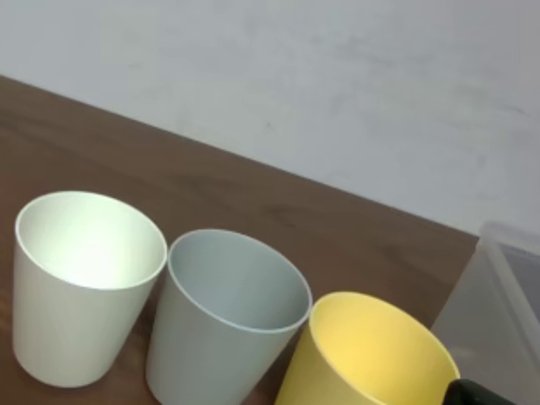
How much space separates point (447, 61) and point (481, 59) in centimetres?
3.1

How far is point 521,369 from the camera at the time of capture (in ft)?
1.061

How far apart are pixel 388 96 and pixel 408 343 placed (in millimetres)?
345

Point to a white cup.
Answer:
(84, 284)

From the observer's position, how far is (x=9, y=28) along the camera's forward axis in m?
0.568

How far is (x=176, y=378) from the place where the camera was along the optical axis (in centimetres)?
28.2

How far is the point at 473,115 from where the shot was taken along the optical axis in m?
0.612

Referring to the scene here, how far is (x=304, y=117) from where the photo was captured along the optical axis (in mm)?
613

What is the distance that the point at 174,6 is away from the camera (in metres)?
0.560

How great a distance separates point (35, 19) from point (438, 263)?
47.8 centimetres

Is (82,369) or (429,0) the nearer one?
(82,369)

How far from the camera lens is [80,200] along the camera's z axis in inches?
11.49

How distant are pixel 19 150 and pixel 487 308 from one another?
383 millimetres

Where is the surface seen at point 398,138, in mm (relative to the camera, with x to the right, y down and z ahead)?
(129, -66, 623)

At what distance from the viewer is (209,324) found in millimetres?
253

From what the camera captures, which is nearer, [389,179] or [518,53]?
[518,53]

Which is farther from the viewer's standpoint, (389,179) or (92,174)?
(389,179)

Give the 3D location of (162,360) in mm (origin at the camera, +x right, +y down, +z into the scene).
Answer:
(-56, 82, 286)
